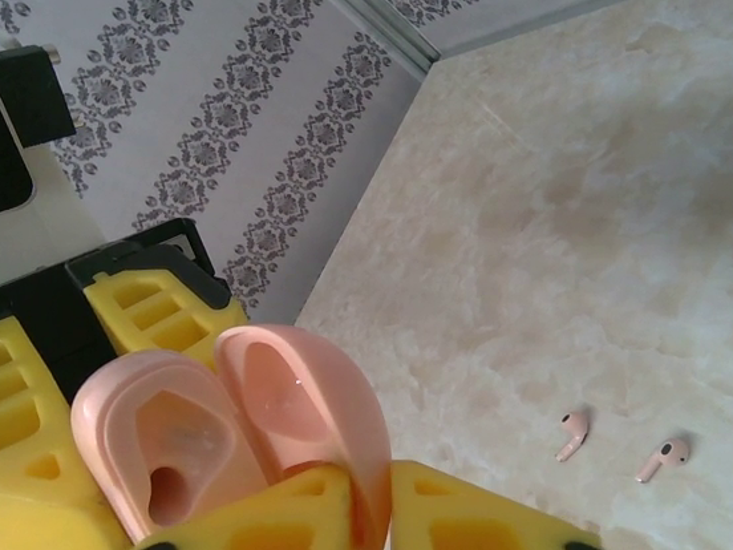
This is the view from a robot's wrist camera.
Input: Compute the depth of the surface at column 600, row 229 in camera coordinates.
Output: 39 centimetres
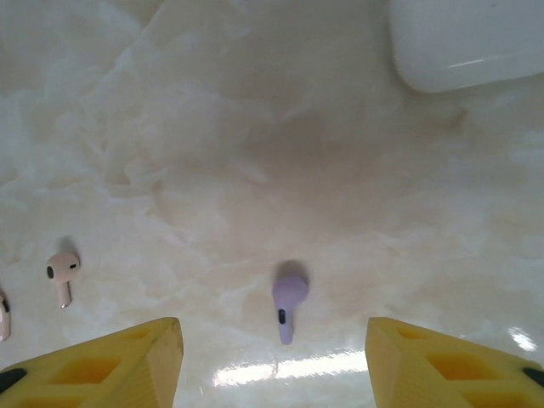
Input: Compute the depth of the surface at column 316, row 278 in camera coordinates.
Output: 15 centimetres
